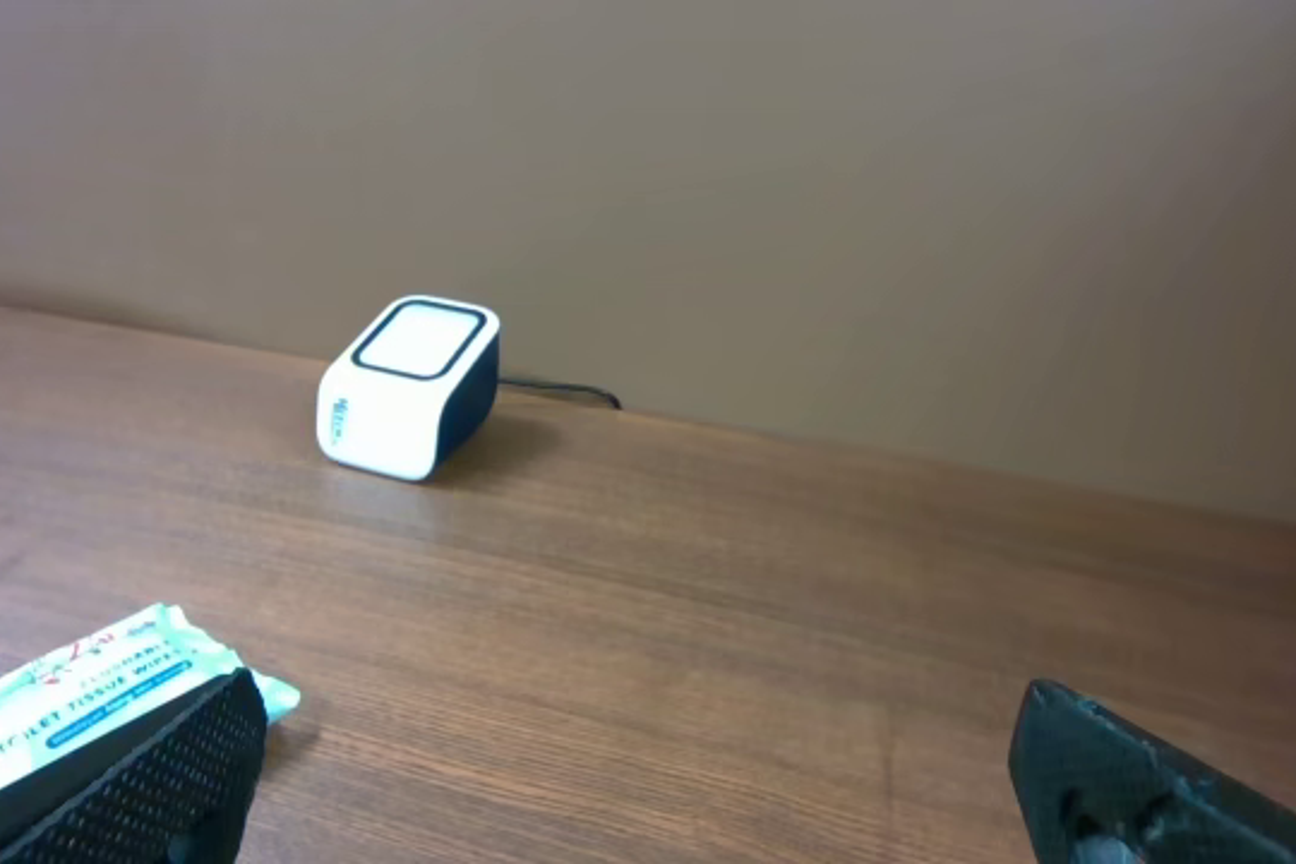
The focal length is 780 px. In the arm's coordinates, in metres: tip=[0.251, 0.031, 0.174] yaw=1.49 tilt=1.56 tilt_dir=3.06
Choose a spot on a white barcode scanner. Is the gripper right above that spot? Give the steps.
White barcode scanner: pixel (409, 385)
Going straight down, the gripper lands: below the picture
Gap right in the picture ~ -0.137 m
Gap up in the picture ~ 0.388 m
Picture right, in the arm's axes = (cos(yaw), sin(yaw)) = (cos(1.49), sin(1.49)) = (0.081, 0.997)
Picture up, in the arm's axes = (-sin(yaw), cos(yaw)) = (-0.997, 0.081)
Move = gap right * picture right + gap up * picture up = -0.137 * (0.081, 0.997) + 0.388 * (-0.997, 0.081) = (-0.398, -0.105) m
New position = tip + move = (0.251, 0.031) + (-0.398, -0.105) = (-0.147, -0.074) m
Distance to move = sqrt((-0.398)**2 + (-0.105)**2) = 0.412 m
Lined up (within 0.02 m)? 0.412 >= 0.02, so no
